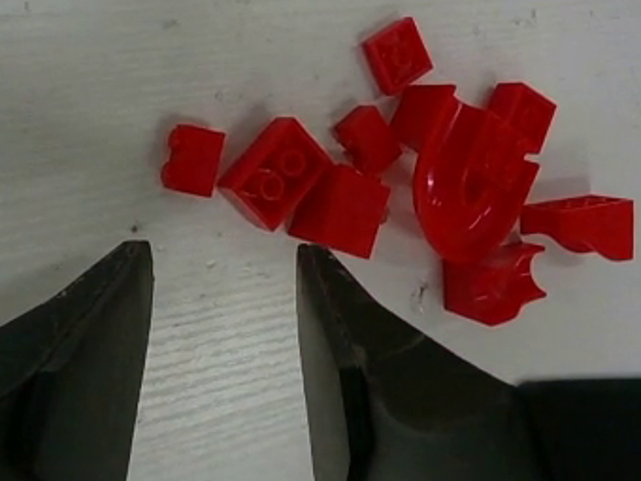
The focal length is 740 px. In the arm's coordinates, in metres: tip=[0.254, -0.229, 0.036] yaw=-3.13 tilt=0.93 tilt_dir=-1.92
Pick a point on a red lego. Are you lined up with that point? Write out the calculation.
Red lego: pixel (272, 176)
Where the gripper would land, going straight down: (181, 241)
Gap right in the image ≈ 0.020 m
Gap up in the image ≈ 0.015 m
Image right, in the arm's axes = (cos(yaw), sin(yaw)) = (cos(-3.13), sin(-3.13)) = (-1.000, -0.012)
Image up, in the arm's axes = (-sin(yaw), cos(yaw)) = (0.012, -1.000)
Move = gap right × image right + gap up × image up = 0.020 × (-1.000, -0.012) + 0.015 × (0.012, -1.000) = (-0.020, -0.015) m
Target = tip + move = (0.254, -0.229) + (-0.020, -0.015) = (0.234, -0.244) m
Distance to move = √((-0.020)² + (-0.015)²) = 0.025 m
Lined up (within 0.02 m)? 0.025 ≥ 0.02, so no
